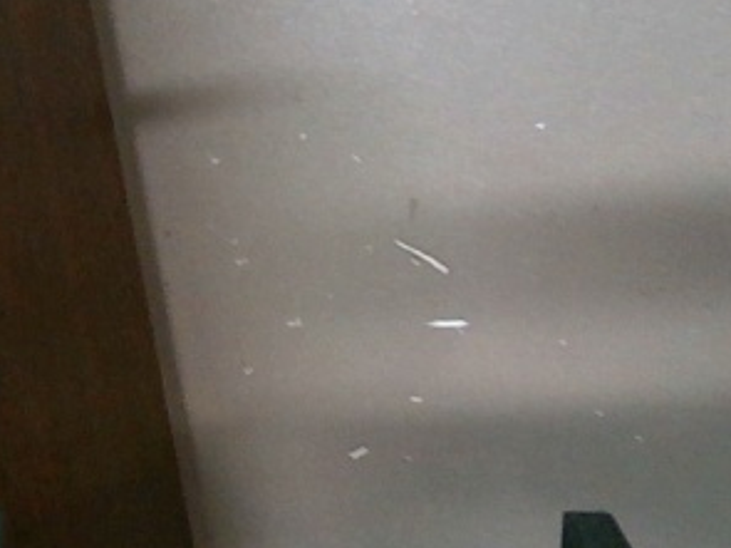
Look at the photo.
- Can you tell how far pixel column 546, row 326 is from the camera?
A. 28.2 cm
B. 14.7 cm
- A
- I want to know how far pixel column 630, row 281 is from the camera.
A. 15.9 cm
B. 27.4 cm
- B
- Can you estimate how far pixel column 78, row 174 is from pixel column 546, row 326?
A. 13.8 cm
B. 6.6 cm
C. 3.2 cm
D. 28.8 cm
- A
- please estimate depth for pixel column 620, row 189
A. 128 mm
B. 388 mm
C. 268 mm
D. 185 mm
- C
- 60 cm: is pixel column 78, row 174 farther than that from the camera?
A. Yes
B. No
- B
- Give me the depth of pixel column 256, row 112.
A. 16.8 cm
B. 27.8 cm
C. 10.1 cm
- B
